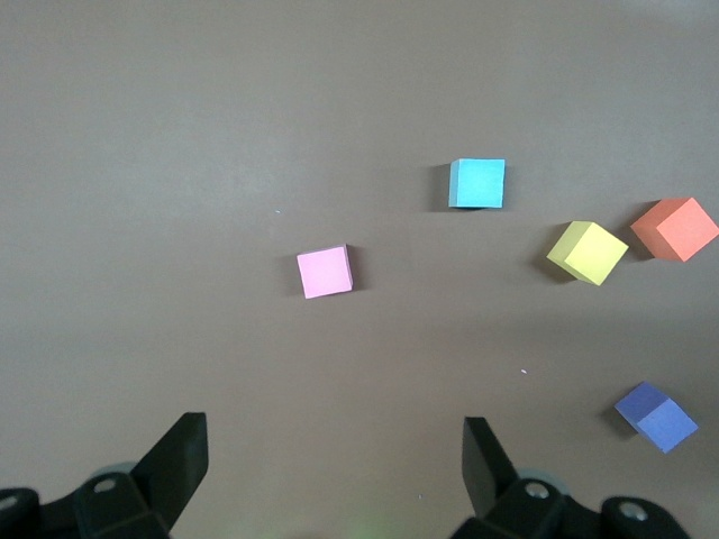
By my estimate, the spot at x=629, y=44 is 0.589 meters from the camera.
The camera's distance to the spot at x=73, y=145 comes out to 0.618 meters.
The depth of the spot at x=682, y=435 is 0.601 meters.
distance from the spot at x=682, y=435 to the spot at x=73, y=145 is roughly 0.952 meters
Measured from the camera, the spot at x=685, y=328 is 0.645 meters away.
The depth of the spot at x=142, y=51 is 0.599 meters.
